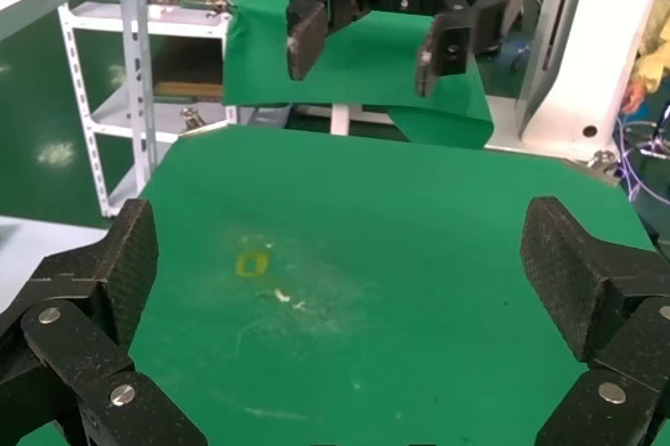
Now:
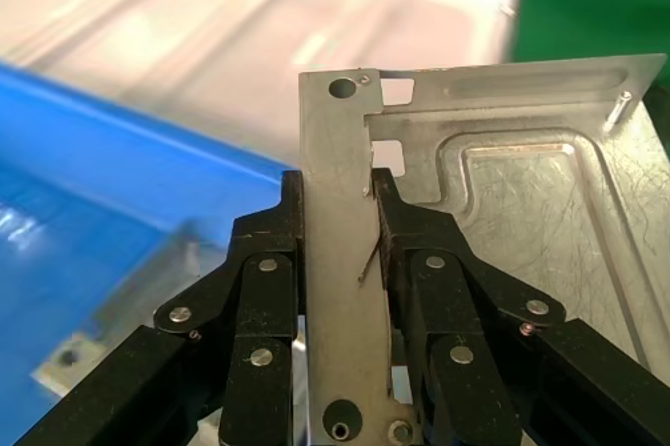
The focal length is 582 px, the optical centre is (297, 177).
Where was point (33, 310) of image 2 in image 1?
out of view
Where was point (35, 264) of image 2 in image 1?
out of view
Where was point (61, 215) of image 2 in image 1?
out of view
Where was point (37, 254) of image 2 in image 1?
out of view
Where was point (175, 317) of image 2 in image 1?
on the gripper
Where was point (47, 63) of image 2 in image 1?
out of view
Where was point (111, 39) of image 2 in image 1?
out of view
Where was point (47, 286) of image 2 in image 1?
out of view
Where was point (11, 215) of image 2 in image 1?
out of view
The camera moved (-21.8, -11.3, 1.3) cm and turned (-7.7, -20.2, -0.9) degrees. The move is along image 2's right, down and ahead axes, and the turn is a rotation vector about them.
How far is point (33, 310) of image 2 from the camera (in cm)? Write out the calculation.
Match in image 1: out of view, so can't triangulate
Depth ≈ 34.7 cm
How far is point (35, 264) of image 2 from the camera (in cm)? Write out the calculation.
Match in image 1: out of view, so can't triangulate
Depth ≈ 37.1 cm
